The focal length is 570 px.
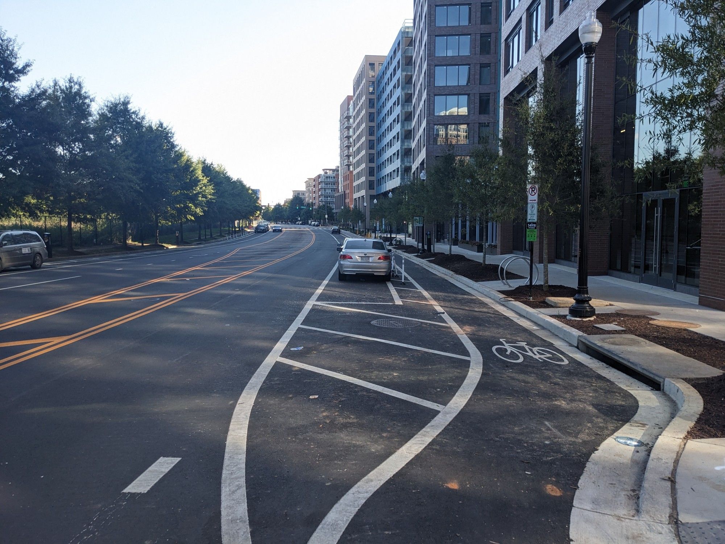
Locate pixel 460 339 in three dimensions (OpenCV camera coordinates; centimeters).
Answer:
(170, 117, 991)

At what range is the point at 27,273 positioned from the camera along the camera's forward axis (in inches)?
895

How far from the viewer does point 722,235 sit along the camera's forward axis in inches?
492

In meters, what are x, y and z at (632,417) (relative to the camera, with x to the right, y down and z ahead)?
(2.82, 1.52, 5.95)

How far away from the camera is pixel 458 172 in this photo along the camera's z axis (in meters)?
26.5

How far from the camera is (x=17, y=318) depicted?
11.4 meters

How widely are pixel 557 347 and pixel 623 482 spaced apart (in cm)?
530

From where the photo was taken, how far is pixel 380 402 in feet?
20.6

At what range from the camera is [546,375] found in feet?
25.0

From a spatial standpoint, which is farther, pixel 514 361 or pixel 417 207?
pixel 417 207

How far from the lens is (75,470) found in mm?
4473

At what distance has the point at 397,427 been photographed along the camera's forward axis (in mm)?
5484

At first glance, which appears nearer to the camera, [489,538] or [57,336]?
[489,538]

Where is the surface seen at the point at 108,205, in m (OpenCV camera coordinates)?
(-18.55, -4.83, 41.62)

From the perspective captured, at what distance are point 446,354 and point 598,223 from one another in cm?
1078

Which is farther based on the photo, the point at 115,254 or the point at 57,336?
the point at 115,254

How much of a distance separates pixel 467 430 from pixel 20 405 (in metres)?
4.67

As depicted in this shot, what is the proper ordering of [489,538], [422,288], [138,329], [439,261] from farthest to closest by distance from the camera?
[439,261] > [422,288] > [138,329] > [489,538]

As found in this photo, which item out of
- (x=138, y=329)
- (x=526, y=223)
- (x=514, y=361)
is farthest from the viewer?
(x=526, y=223)

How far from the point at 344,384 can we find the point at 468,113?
2143 inches

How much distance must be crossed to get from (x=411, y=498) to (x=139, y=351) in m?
5.92

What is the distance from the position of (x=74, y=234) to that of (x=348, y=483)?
48037 millimetres

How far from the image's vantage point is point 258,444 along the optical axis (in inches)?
197
